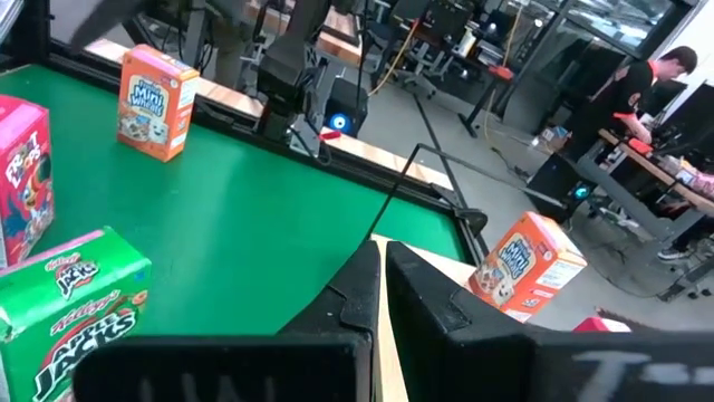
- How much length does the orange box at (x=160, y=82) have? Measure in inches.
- At its longest, the orange box at (x=160, y=82) measures roughly 5 inches.
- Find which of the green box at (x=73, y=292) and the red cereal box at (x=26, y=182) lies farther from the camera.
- For the green box at (x=73, y=292) versus the red cereal box at (x=26, y=182), the deeper object is the red cereal box.
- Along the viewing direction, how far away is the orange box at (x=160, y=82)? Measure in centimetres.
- From the lens, the orange box at (x=160, y=82) is about 43 centimetres away.
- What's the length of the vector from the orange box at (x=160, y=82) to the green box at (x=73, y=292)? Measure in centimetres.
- The direct distance between the orange box at (x=160, y=82) and the green box at (x=73, y=292) works out to 32 centimetres.
